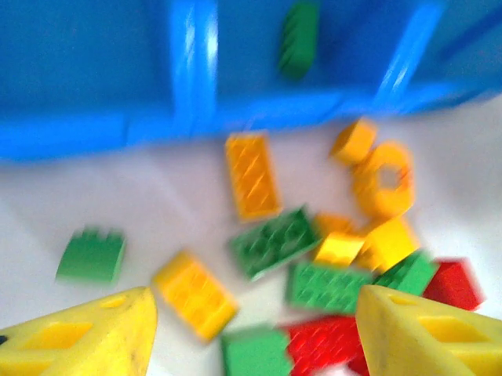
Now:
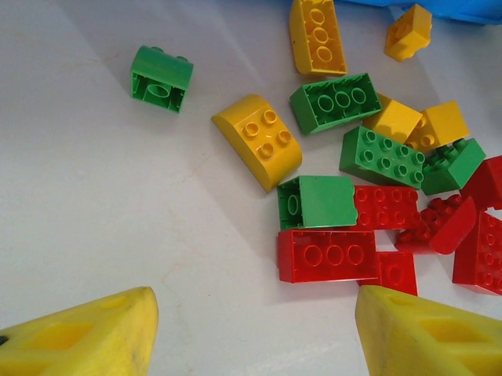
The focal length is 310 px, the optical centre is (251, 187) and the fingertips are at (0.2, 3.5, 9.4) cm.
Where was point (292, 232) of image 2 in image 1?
out of view
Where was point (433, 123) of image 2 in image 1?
[378, 244]
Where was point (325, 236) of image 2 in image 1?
out of view
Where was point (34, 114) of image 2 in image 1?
out of view
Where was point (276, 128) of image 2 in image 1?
[206, 291]
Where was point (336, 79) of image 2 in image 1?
[272, 217]
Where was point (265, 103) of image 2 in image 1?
[195, 265]
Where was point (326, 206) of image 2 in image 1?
[252, 374]
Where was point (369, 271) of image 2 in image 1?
out of view
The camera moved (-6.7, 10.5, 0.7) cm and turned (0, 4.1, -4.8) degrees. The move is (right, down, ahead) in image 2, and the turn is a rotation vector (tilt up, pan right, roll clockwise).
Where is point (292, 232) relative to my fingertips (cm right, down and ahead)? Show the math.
Match in image 1: out of view, so can't triangulate
Depth by eye: about 18.8 cm
Right of the camera = (x - centre x) * depth / focal length = (292 - 251) * 18.8 / 310 = 2.5 cm
Down from the camera = (y - centre y) * depth / focal length = (232 - 187) * 18.8 / 310 = 2.7 cm
From the fingertips = (right, down, depth) - fingertips = (2.5, 2.7, 18.8) - (0.2, 3.5, 9.4) = (2.3, -0.8, 9.4) cm
If I closed now, would that point be between the fingertips? no
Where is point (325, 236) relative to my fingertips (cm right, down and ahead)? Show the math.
Match in image 1: out of view, so can't triangulate
Depth by eye: about 19.6 cm
Right of the camera = (x - centre x) * depth / focal length = (325 - 251) * 19.6 / 310 = 4.7 cm
Down from the camera = (y - centre y) * depth / focal length = (236 - 187) * 19.6 / 310 = 3.1 cm
From the fingertips = (right, down, depth) - fingertips = (4.7, 3.1, 19.6) - (0.2, 3.5, 9.4) = (4.5, -0.4, 10.2) cm
If I closed now, would that point be between the fingertips? no
